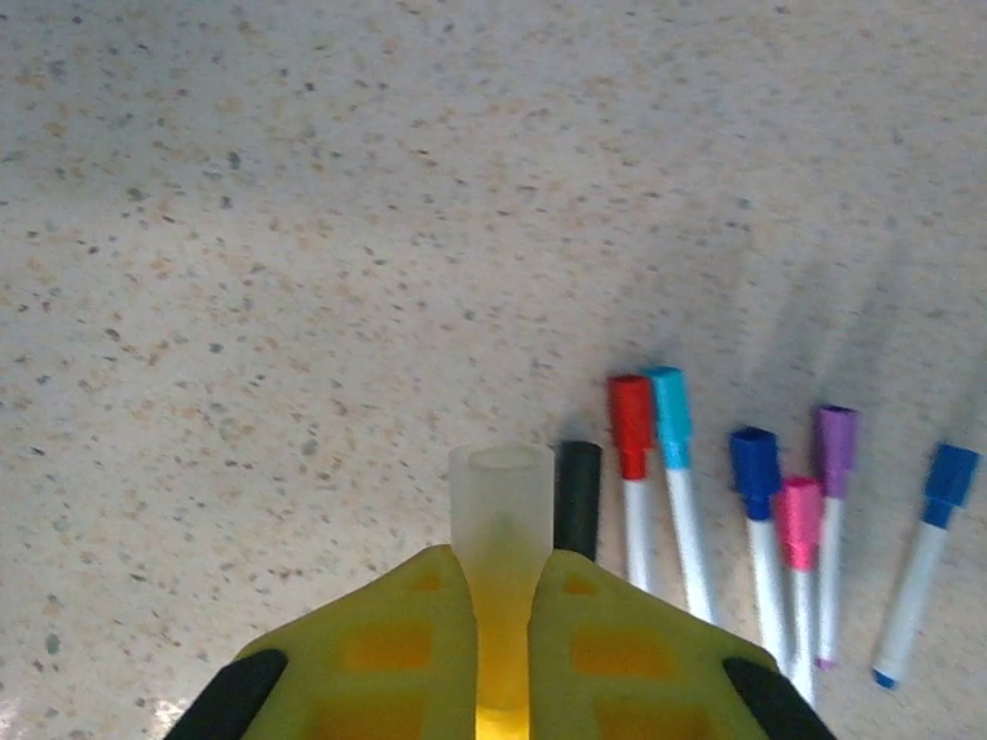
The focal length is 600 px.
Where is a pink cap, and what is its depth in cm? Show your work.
Pixel: (799, 500)
Opposite edges: (798, 477), (798, 569)
Size in pixels = 569 − 477 = 92 px
Physical size ≈ 3.7 cm
Distance = focal length × physical size / size in pixels = 600 × 3.7 / 92 = 24.1 cm
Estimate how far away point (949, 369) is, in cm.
25.6
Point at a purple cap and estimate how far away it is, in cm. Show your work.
Pixel: (838, 423)
Opposite edges: (837, 407), (837, 497)
Size in pixels = 497 − 407 = 90 px
Physical size ≈ 3.6 cm
Distance = focal length × physical size / size in pixels = 600 × 3.6 / 90 = 24.0 cm
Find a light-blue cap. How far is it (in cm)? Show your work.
Pixel: (673, 417)
Opposite edges: (661, 365), (685, 468)
Size in pixels = √((685 − 661)² + (468 − 365)²) = 106 px
Physical size ≈ 3.7 cm
Distance = focal length × physical size / size in pixels = 600 × 3.7 / 106 = 20.9 cm
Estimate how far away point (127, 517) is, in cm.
16.5
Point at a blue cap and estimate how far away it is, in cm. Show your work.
Pixel: (751, 446)
Opposite edges: (751, 428), (762, 520)
Size in pixels = √((762 − 751)² + (520 − 428)²) = 93 px
Physical size ≈ 3.5 cm
Distance = focal length × physical size / size in pixels = 600 × 3.5 / 93 = 22.6 cm
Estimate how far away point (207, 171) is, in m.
0.162
